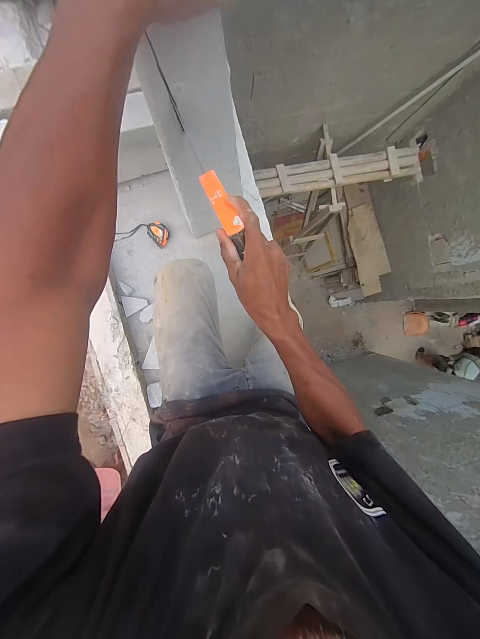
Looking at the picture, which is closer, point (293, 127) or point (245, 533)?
point (245, 533)

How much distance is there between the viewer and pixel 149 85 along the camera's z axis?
28.8 centimetres

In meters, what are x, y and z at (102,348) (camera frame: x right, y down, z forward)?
(-0.411, 0.088, 0.715)

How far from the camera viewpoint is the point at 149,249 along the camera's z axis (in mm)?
783

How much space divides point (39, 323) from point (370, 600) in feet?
0.912

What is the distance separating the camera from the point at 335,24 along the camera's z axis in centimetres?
137.2

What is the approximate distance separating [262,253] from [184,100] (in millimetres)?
246

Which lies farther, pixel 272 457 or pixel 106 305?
pixel 106 305

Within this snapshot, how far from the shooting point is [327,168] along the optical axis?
6.767 ft

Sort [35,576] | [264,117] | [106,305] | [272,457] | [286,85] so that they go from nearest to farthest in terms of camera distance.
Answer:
[35,576]
[272,457]
[106,305]
[286,85]
[264,117]

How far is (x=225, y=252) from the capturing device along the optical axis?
0.969ft

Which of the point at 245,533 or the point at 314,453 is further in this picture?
the point at 314,453

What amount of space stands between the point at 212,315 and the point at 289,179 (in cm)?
197.6

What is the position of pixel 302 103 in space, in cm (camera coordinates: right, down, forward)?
(49.3, -170.8, 188.3)

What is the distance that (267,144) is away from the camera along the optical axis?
2296 mm

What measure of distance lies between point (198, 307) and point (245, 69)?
6.072ft

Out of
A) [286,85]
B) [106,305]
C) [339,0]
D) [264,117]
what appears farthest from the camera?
[264,117]

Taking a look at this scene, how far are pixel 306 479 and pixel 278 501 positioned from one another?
42 millimetres

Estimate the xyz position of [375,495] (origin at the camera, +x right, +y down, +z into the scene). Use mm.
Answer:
(138, 181, 244)

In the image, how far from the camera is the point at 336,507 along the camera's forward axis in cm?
22.1

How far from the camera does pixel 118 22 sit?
16.4cm

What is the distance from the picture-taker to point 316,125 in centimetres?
217.9

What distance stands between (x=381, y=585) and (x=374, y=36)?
243.6 cm
